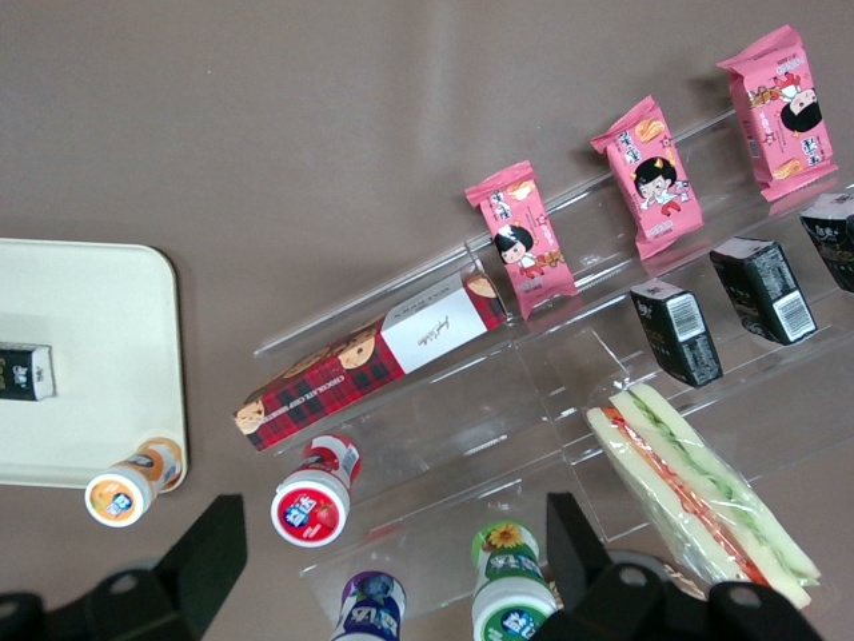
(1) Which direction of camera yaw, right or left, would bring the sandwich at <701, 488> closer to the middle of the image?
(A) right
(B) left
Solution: A
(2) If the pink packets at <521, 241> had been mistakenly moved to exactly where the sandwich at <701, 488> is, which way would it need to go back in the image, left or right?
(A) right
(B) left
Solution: B
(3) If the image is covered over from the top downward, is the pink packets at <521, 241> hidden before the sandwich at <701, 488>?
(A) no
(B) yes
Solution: B
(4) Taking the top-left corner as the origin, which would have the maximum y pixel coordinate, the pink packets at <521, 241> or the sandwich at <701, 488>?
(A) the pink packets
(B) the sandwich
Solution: B
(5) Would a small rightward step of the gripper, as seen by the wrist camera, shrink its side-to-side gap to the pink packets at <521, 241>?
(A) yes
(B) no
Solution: A
